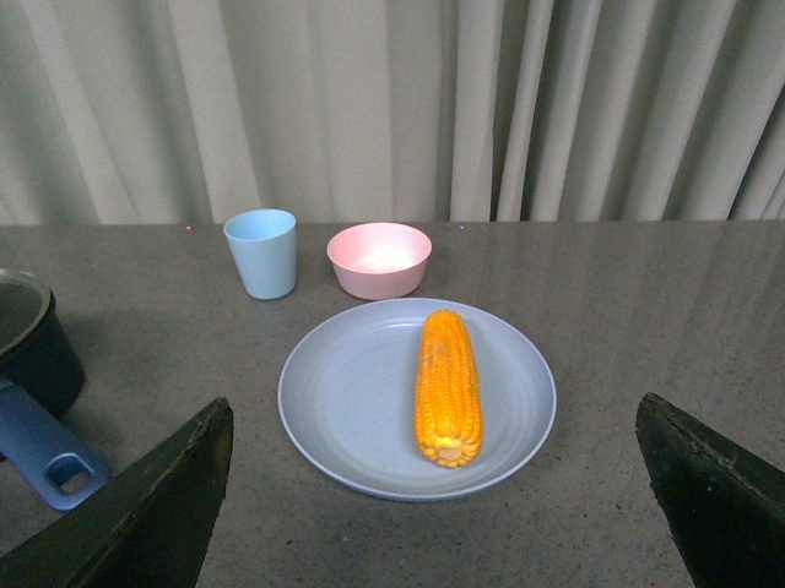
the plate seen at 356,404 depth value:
40.6cm.
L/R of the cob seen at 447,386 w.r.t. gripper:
Right.
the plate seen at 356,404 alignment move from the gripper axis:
3.9cm left, 20.9cm down.
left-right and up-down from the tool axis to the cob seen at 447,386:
3.2cm right, 16.8cm down.
